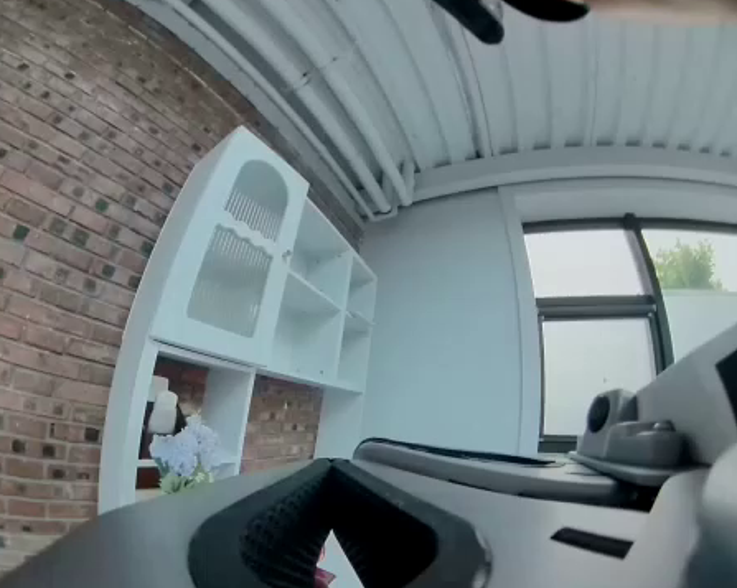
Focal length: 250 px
I want to know how far the spot at pixel (124,424) is from the spot at pixel (511,188). Answer in m. No need to be exact. Reply in plain English.
That's roughly 2.3 m.
Work out which of the spot at pixel (121,284) and the spot at pixel (442,246) is closer to the camera. Reply in plain English.
The spot at pixel (121,284) is closer to the camera.
Estimate the distance between the camera and the spot at pixel (396,381). Answer in m. No need to be exact. Reply in plain English.
Maybe 1.4 m.
Given the spot at pixel (327,279) and the spot at pixel (511,188), return the one closer to the camera. Reply in plain English.
The spot at pixel (327,279) is closer to the camera.
How far away from the viewer does the spot at pixel (124,424) sit (m)? No need to be exact. Reply in plain English.
0.3 m.
Guess how far the spot at pixel (384,371) is from the lens. Answer in m. No need to be exact. Reply in plain English.
Depth: 1.4 m.
